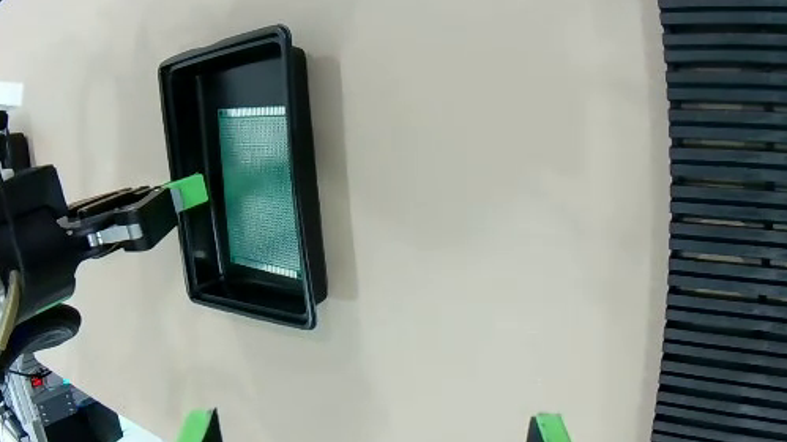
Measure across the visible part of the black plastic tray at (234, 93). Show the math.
Real size ≈ 19.0 cm
Opposite edges: (229, 38), (257, 318)
Apparent size = √((257 - 229)² + (318 - 38)²) = 281 px
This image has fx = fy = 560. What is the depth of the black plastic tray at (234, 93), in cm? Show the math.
Depth = focal length × real size / apparent size = 560 × 19.0 / 281 = 37.9 cm
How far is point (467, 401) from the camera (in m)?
0.334
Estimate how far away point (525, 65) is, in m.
0.258
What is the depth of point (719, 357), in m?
0.214
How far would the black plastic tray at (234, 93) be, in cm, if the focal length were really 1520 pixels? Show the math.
Depth = focal length × real size / apparent size = 1520 × 19.0 / 281 = 102.8 cm
